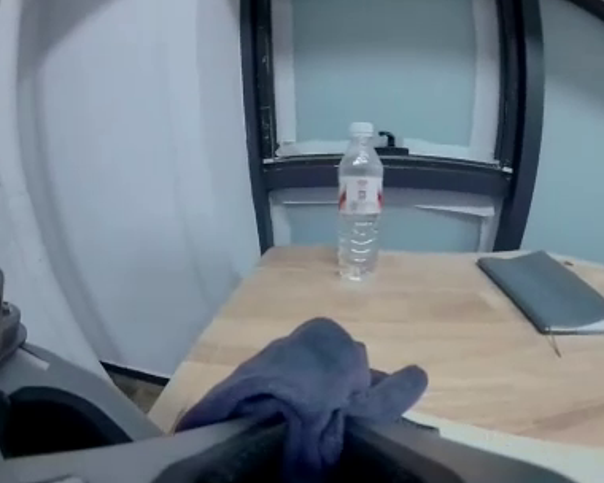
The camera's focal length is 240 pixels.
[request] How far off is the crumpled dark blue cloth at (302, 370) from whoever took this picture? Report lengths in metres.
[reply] 0.095 m.
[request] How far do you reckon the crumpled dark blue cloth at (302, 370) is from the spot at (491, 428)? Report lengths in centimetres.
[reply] 17.4 cm.
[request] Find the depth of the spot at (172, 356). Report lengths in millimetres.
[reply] 880 mm.
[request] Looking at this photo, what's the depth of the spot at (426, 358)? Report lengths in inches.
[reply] 8.0 in.
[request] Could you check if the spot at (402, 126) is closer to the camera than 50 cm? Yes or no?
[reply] No.
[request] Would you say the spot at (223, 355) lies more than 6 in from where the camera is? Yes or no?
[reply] Yes.
